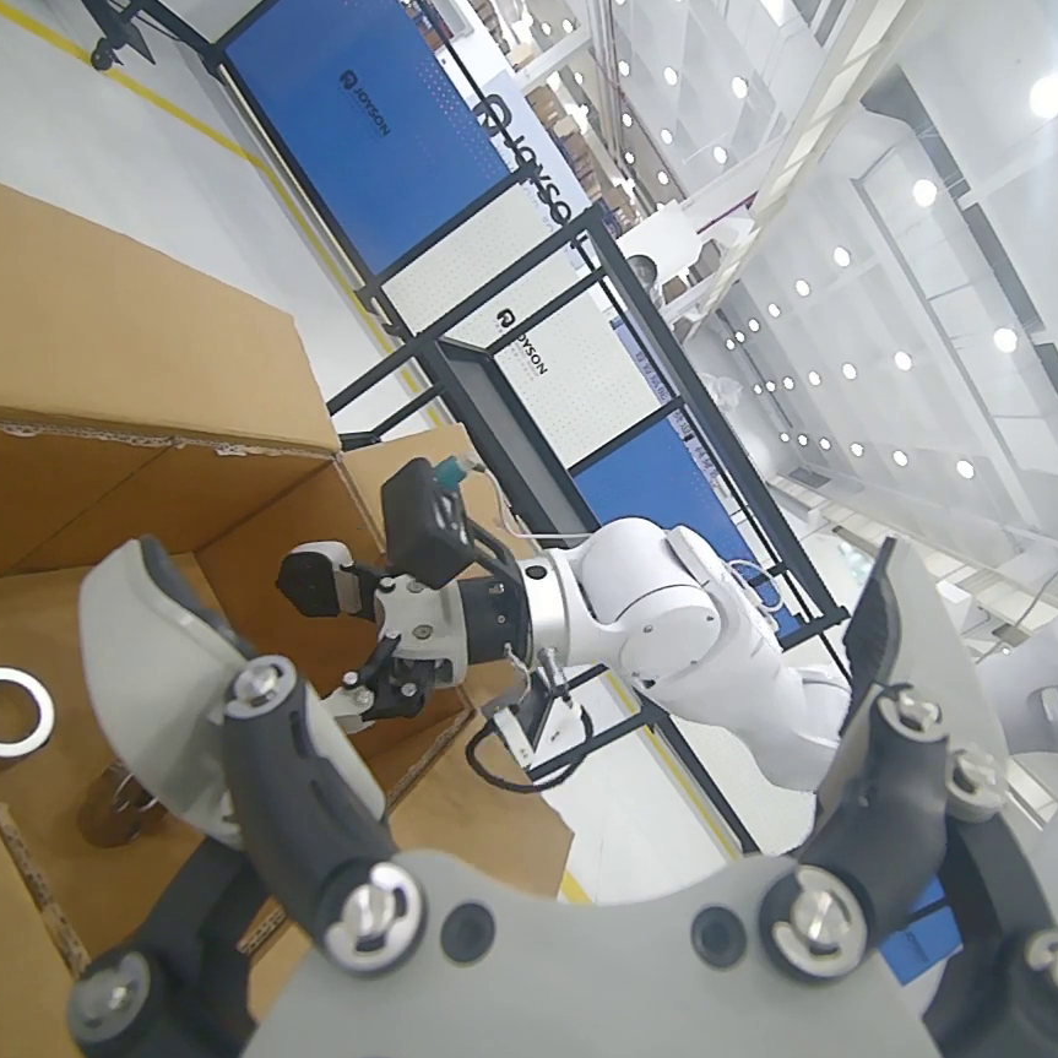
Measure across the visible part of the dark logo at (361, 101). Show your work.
Real size ≈ 38.9 cm
Edges: (342, 71), (384, 136)
Apparent size = √((384 - 342)² + (136 - 71)²) = 77 px
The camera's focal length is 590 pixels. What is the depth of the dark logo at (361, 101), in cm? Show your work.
Distance = focal length · real size / apparent size = 590 · 38.9 / 77 = 298.1 cm
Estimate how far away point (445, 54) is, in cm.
301.0
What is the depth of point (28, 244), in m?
0.25
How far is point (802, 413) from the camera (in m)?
6.23
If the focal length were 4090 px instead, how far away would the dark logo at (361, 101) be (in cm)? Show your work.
Distance = focal length · real size / apparent size = 4090 · 38.9 / 77 = 2066.2 cm
